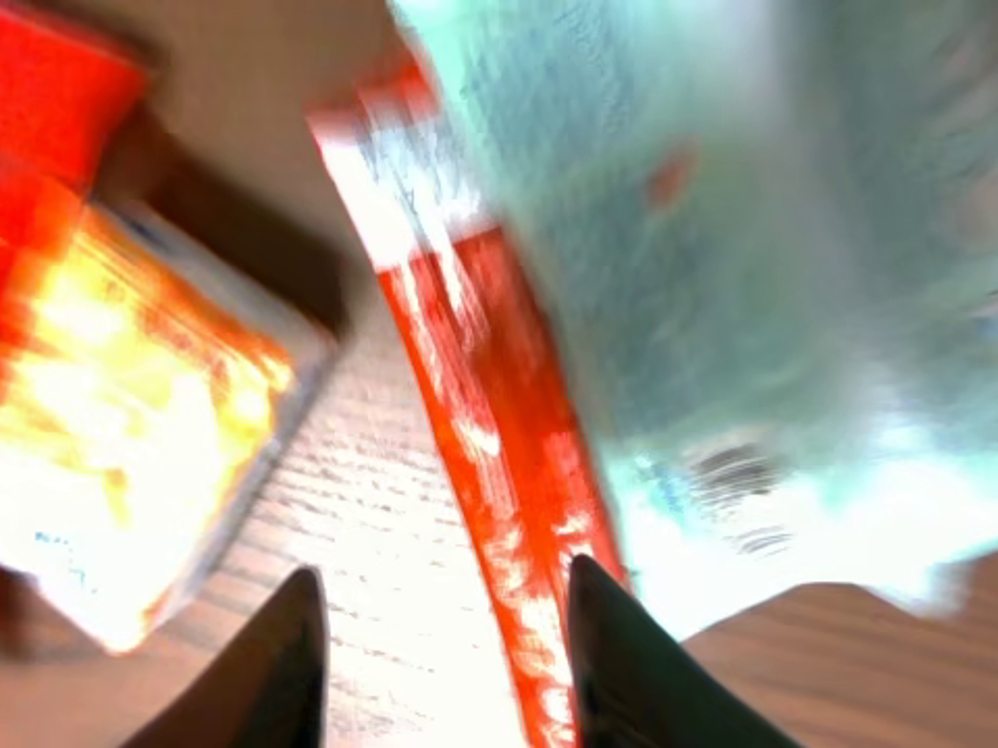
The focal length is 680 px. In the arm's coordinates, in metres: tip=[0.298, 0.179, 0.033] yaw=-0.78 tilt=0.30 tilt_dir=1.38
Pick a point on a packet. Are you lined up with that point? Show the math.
Packet: at (150, 370)
Going straight down, the gripper lands at: (461, 514)
Offset right in the image ≈ -0.050 m
Offset up in the image ≈ 0.031 m
Image right, in the arm's axes = (cos(yaw), sin(yaw)) = (cos(-0.78), sin(-0.78)) = (0.711, -0.703)
Image up, in the arm's axes = (-sin(yaw), cos(yaw)) = (0.703, 0.711)
Move = offset right · image right + offset up · image up = -0.050 · (0.711, -0.703) + 0.031 · (0.703, 0.711) = (-0.014, 0.057) m
Target = tip + move = (0.298, 0.179) + (-0.014, 0.057) = (0.284, 0.236) m
Distance to move = √((-0.014)² + 0.057²) = 0.059 m
Lined up (within 0.02 m)? 0.059 ≥ 0.02, so no
